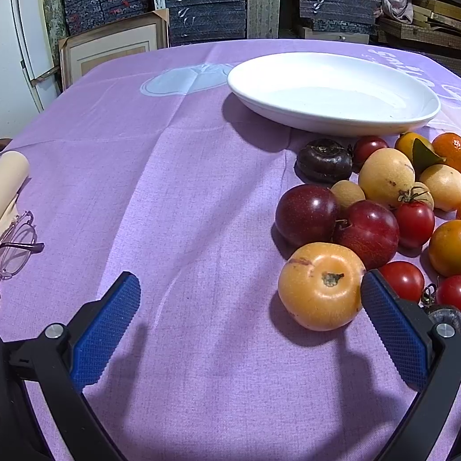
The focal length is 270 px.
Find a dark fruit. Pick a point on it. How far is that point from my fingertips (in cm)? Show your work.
Where the fingertips would meet: at (251, 266), depth ≈ 13.1 cm
Dark fruit: at (308, 210), depth ≈ 15.2 cm
Forward = object depth - fingertip depth = 15.2 - 13.1 = 2.1 cm
Right of the fingertips ≈ 3.2 cm
Down from the fingertips ≈ -2.6 cm
Total distance = sqrt(forward^2 + right^2 + down^2) = sqrt(2.1^2 + 3.2^2 + (-2.6)^2) = 4.6 cm
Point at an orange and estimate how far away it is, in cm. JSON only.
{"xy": [451, 146], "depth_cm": 19.1}
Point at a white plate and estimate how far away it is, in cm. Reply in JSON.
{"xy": [318, 92], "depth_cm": 33.2}
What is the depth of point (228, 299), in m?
0.15
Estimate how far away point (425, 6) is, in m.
0.99
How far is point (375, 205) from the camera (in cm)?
14.9
